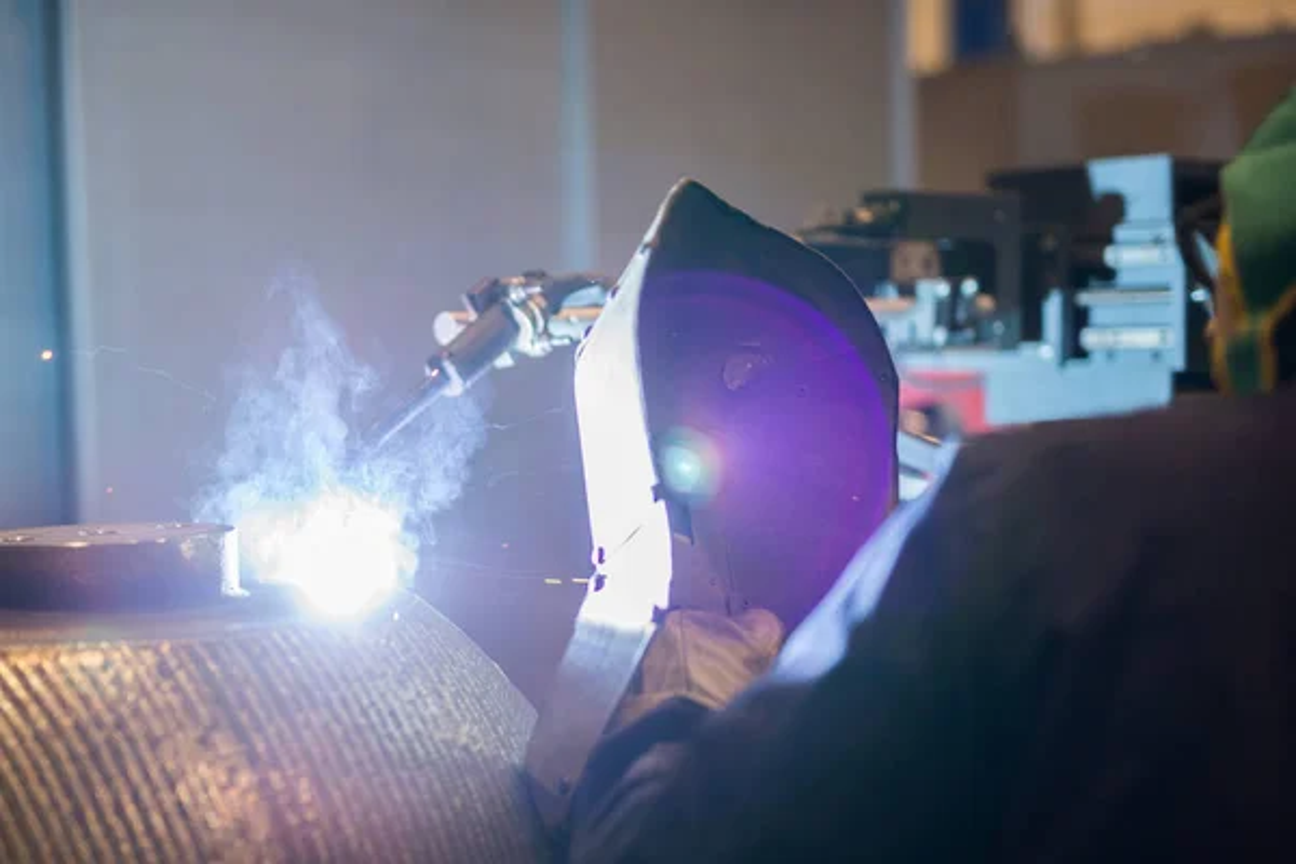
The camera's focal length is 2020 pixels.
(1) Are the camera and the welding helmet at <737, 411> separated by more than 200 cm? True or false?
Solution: false
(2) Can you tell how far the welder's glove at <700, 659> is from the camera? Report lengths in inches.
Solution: 47.7 in
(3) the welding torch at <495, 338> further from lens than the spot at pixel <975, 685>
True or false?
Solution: true
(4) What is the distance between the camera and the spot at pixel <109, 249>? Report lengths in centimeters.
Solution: 161.0 cm
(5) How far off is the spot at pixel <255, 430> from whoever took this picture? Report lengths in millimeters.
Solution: 1666 mm
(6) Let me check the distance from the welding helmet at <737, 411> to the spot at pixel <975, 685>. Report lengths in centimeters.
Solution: 39.9 cm
